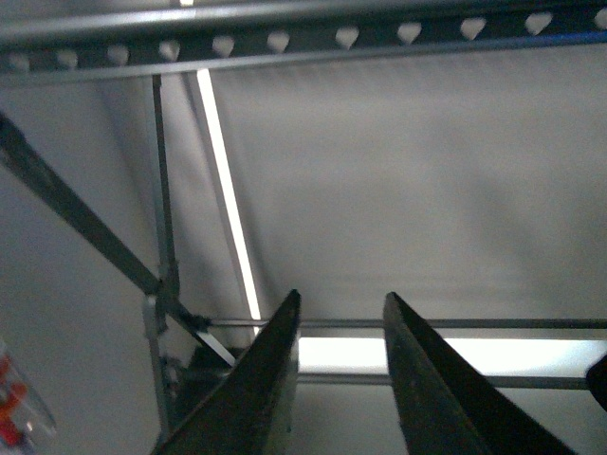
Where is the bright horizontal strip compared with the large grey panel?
The bright horizontal strip is below the large grey panel.
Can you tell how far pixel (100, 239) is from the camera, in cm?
Roughly 67.6 centimetres from the viewpoint.
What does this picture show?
It shows a robot gripper's two dark fingers in front of a metal frame with a plain grey panel and bright strips of light behind it.
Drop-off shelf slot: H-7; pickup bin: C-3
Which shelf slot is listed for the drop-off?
The drop-off shelf slot is H-7.
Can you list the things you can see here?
Gripper fingers, metal bars, a grey panel, bright light strips, a red-and-clear object, a dark rounded object
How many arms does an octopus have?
An octopus has eight arms.
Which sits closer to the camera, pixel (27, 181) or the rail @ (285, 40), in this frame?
The rail @ (285, 40), I think.
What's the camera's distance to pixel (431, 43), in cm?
Close to 30.9 centimetres.
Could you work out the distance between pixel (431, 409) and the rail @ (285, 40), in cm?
30.6 centimetres
